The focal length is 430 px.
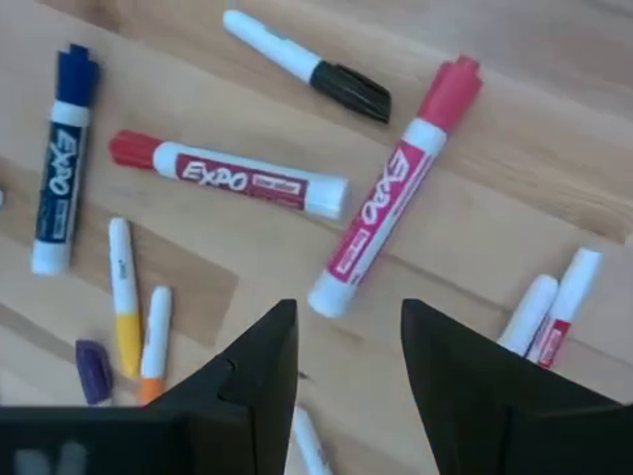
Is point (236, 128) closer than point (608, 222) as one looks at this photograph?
No

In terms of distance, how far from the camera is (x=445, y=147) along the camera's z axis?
0.601 feet

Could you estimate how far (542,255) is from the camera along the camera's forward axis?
18.1 centimetres

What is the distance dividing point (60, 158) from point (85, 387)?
0.130 meters

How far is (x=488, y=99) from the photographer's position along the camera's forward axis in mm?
176

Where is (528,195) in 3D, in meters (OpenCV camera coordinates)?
(0.088, -0.017, 0.178)

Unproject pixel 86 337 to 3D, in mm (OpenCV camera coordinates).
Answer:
(-137, 59, 250)

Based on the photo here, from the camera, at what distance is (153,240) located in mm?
227

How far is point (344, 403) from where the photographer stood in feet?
0.704

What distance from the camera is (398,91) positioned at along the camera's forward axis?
0.184 meters

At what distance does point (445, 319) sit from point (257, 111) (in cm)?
14.4

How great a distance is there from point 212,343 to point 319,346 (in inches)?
2.33

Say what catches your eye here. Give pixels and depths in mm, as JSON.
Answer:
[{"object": "pink-capped marker", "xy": [391, 181], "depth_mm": 175}]

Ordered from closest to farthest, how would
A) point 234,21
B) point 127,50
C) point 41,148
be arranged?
point 234,21 < point 127,50 < point 41,148

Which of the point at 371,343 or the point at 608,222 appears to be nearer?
the point at 608,222

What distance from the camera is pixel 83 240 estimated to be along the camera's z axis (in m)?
0.238

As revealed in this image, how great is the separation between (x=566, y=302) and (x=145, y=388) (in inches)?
8.37

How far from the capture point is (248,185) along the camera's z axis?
19.1cm
